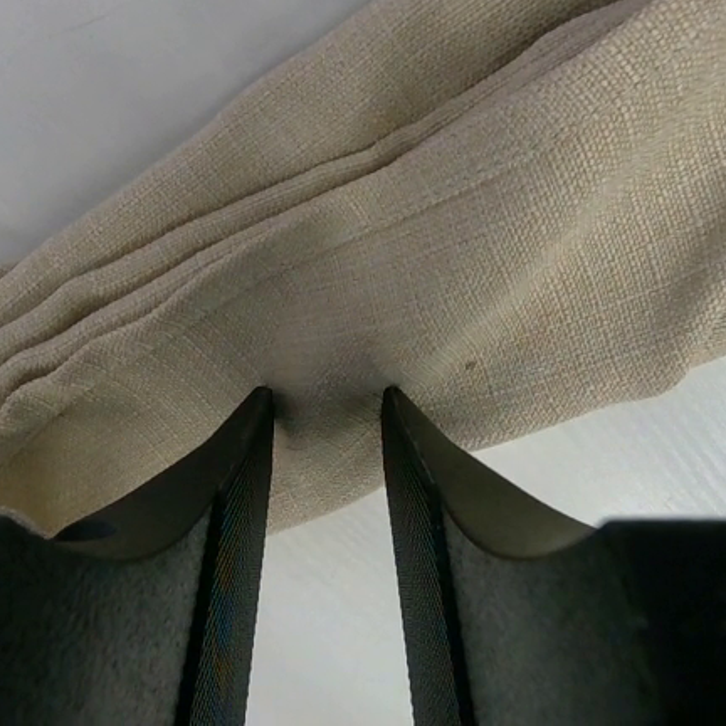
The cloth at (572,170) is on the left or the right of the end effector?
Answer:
Right
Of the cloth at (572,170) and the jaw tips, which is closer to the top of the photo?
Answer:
The cloth at (572,170)
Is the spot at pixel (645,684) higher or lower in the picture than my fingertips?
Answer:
Lower
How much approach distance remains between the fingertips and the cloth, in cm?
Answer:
~0.7 cm
